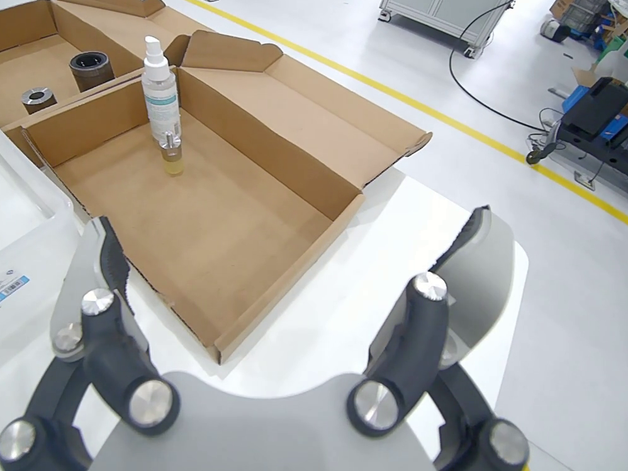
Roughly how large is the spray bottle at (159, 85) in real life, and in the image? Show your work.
True size ~ 13.6 cm
Edge pixels: (153, 37), (169, 158)
Size in pixels = sqrt((169 - 153)**2 + (158 - 37)**2) = 122 px
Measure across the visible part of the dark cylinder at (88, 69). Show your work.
True size ~ 5.1 cm
Edge pixels: (73, 76), (109, 61)
Size in pixels = sqrt((109 - 73)**2 + (76 - 61)**2) = 39 px
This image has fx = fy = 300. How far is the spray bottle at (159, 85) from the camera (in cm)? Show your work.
Distance from the camera = focal length * true size / size in pixels = 300 * 13.6 / 122 = 33.4 cm
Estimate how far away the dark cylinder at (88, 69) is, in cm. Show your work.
Distance from the camera = focal length * true size / size in pixels = 300 * 5.1 / 39 = 39.2 cm
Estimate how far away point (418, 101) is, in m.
1.841
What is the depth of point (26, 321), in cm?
27.2
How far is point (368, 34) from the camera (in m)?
2.426
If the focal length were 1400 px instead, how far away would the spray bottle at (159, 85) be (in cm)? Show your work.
Distance from the camera = focal length * true size / size in pixels = 1400 * 13.6 / 122 = 156.1 cm
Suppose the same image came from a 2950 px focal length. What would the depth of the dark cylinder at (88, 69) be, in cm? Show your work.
Distance from the camera = focal length * true size / size in pixels = 2950 * 5.1 / 39 = 385.8 cm
